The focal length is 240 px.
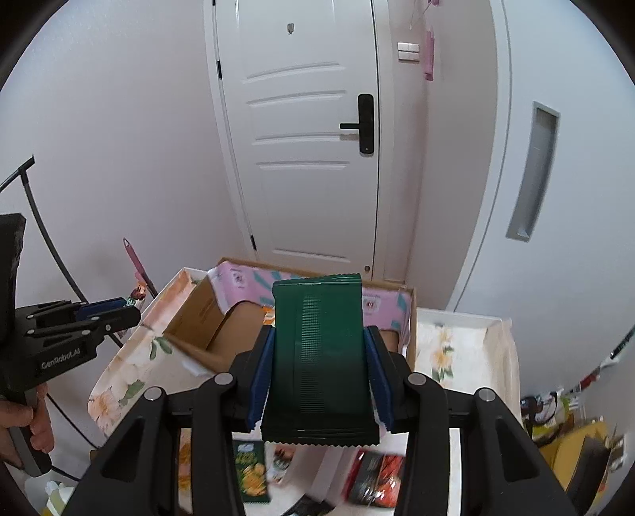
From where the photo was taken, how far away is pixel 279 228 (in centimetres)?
139.2

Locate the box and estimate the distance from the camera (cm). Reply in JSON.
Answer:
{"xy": [240, 331], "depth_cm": 39.2}

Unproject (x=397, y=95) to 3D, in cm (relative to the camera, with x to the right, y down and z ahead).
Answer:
(32.0, -70.7, 75.9)

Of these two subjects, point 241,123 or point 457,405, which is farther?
point 241,123

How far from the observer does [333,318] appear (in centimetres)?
11.8

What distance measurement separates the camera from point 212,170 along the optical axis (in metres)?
1.10

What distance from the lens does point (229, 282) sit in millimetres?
409

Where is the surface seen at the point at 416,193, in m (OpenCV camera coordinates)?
(0.456, -0.359, 1.022)

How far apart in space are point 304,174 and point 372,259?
0.60 meters

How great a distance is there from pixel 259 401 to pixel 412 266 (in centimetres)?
109.7

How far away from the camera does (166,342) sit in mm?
382

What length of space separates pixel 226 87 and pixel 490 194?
1236 mm

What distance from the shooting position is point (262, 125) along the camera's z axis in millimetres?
1005

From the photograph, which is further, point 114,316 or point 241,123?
point 241,123

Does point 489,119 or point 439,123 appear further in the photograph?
point 439,123

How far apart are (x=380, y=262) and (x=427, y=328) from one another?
3.281 feet

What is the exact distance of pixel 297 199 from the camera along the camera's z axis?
48.48 inches

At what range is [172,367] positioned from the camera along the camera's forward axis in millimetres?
342
